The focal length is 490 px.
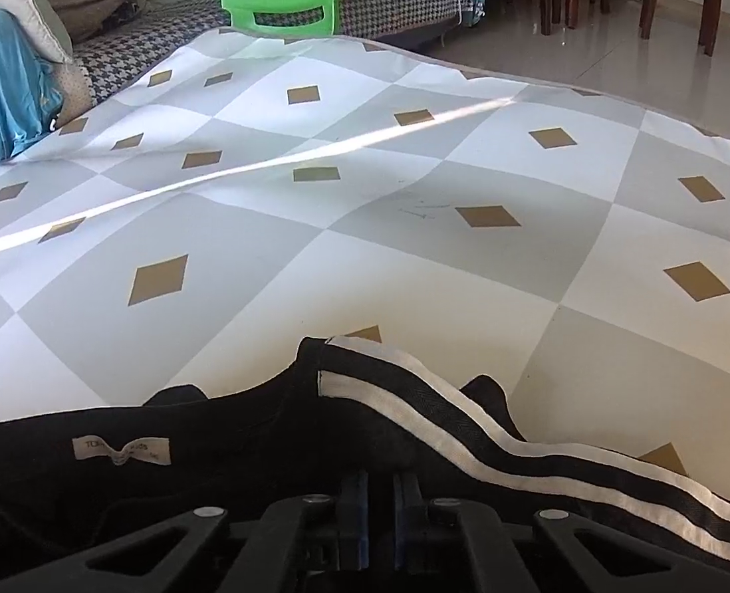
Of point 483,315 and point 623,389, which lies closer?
point 623,389

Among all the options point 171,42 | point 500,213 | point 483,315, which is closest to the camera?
point 483,315

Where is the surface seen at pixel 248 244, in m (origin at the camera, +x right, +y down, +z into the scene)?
(-0.085, -0.039, 0.358)

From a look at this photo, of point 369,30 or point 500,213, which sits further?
point 369,30

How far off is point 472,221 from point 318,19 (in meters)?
0.69

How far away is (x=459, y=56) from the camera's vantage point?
63.37 inches

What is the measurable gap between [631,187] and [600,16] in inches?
102.41

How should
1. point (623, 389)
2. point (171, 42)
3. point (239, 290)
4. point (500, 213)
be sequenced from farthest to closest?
1. point (171, 42)
2. point (500, 213)
3. point (239, 290)
4. point (623, 389)

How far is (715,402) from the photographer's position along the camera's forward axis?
21.0cm

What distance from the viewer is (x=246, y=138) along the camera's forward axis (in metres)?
0.58

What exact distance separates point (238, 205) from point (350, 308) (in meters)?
0.17

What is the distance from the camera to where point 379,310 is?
0.950 feet

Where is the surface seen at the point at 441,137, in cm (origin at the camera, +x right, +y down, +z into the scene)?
(8.2, -17.6, 52.2)

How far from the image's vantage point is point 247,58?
77.5cm

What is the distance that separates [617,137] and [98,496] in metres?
0.57

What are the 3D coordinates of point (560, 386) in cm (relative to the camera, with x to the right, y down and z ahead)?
(9.9, 4.4, 23.3)

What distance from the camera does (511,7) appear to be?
219.0 centimetres

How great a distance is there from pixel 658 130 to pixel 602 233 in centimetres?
27.4

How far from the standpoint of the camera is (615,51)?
5.694ft

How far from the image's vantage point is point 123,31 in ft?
2.81

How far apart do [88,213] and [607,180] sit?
0.51 m

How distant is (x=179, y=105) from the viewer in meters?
0.68

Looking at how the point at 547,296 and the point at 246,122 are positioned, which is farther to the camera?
the point at 246,122
